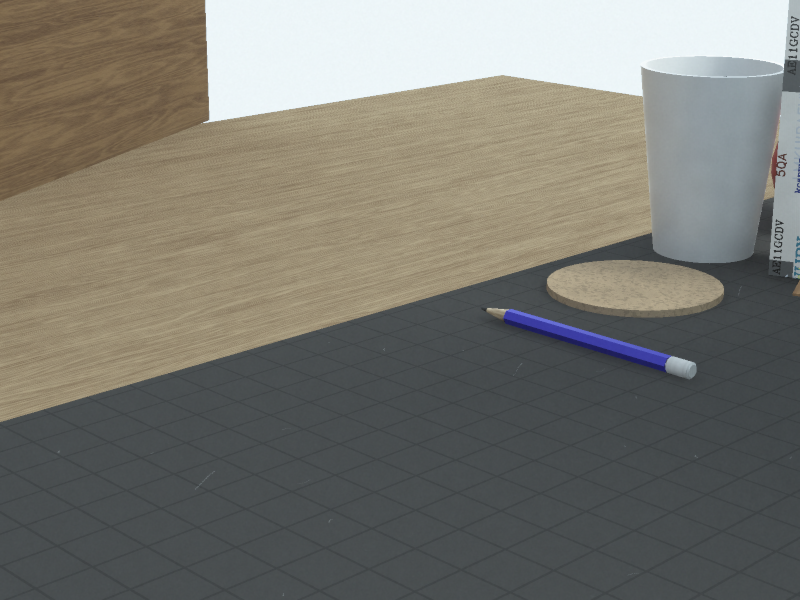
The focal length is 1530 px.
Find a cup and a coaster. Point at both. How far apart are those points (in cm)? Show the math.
Cup: pixel (709, 152), depth ≈ 88.6 cm
Coaster: pixel (635, 288), depth ≈ 85.0 cm
Gap across the image ≈ 9.2 cm
Depth gap = 88.6 - 85.0 = 3.6 cm
Total distance = sqrt(gap across the image^2 + depth gap^2) = sqrt(9.2^2 + 3.6^2) = 9.9 cm
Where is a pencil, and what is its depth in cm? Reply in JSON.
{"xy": [596, 342], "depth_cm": 75.6}
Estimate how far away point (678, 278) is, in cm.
86.8
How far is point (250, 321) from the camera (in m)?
3.679
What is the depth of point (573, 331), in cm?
76.7
